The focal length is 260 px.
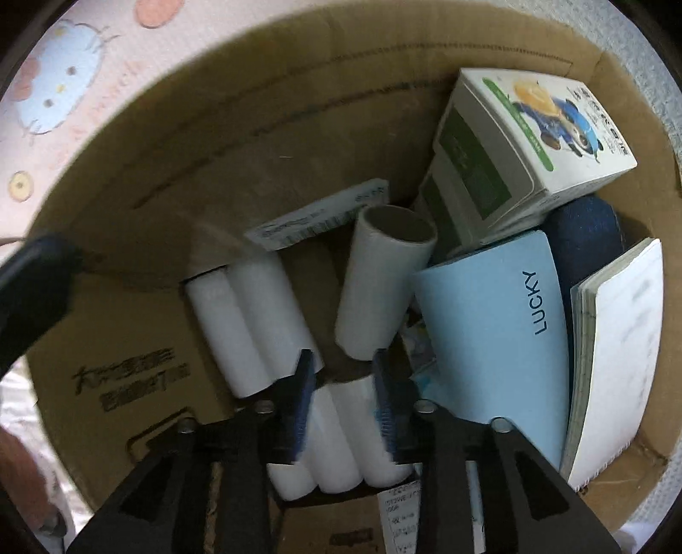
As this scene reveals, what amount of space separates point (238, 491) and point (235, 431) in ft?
0.076

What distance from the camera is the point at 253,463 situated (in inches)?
2.03

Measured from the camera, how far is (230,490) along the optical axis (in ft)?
0.137

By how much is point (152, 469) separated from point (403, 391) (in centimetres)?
8.5

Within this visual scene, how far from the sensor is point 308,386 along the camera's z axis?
0.095 metres

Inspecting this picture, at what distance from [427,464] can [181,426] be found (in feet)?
0.237

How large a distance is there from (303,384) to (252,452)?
0.125 feet

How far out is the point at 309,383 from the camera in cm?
9.7

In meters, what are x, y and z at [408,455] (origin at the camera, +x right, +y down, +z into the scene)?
(0.019, 0.047, 0.060)

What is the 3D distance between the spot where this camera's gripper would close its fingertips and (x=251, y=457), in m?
0.080

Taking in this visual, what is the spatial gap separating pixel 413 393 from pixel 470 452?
3.2 centimetres

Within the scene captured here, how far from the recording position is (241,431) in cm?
6.4

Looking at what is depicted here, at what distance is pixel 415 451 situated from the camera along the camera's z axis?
6.0 cm

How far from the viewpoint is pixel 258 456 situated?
5.5 centimetres

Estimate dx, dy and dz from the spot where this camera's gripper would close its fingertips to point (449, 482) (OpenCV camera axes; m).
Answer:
(0.024, 0.008, -0.086)

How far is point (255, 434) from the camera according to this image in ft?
0.207

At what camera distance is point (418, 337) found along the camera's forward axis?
159 millimetres

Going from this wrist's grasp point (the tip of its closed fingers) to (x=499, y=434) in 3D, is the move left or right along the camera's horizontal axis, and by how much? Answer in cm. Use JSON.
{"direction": "right", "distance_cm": 4.5}

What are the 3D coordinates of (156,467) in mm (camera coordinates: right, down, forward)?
(-49, 49, 45)

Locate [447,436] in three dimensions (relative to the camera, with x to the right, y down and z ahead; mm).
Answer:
(30, 41, 59)
